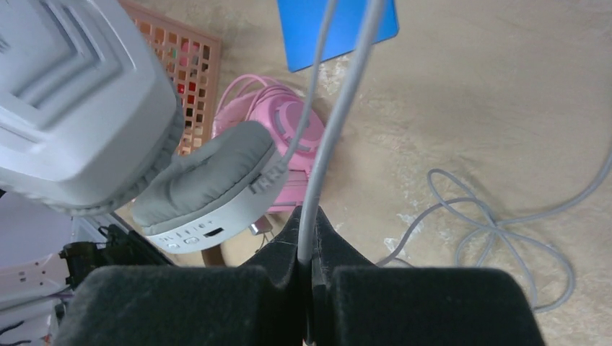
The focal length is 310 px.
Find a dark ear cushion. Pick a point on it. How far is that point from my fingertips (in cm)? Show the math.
Where the fingertips would meet: pixel (308, 210), depth ≈ 15.0 cm
Dark ear cushion: pixel (207, 176), depth ≈ 15.5 cm
Ahead = object depth − fingertip depth = 15.5 − 15.0 = 0.5 cm
Right of the fingertips ≈ -5.0 cm
Down from the fingertips ≈ -1.6 cm
Straight-line distance = √(ahead² + right² + down²) = √(0.5² + (-5.0)² + (-1.6)²) = 5.3 cm
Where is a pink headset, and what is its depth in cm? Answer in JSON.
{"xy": [270, 106], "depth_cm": 36.4}
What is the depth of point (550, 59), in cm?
29.6
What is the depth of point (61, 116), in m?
0.106
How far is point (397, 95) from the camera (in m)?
0.375
